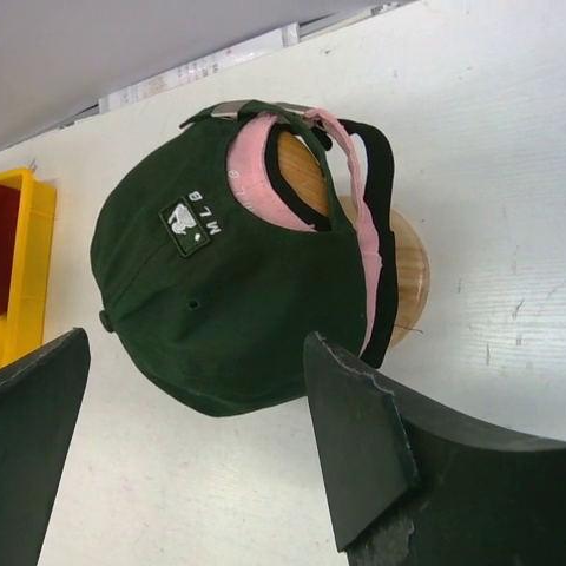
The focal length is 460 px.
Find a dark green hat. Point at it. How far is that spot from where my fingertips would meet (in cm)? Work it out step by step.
Where the fingertips would meet: pixel (195, 341), depth ≈ 14.9 cm
Dark green hat: pixel (216, 294), depth ≈ 22.9 cm
Forward = object depth - fingertip depth = 22.9 - 14.9 = 8.0 cm
Right of the fingertips ≈ 0.7 cm
Down from the fingertips ≈ -1.4 cm
Total distance = √(forward² + right² + down²) = √(8.0² + 0.7² + (-1.4)²) = 8.2 cm
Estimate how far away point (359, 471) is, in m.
0.094
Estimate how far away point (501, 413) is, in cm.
35.8
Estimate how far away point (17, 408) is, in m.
0.096
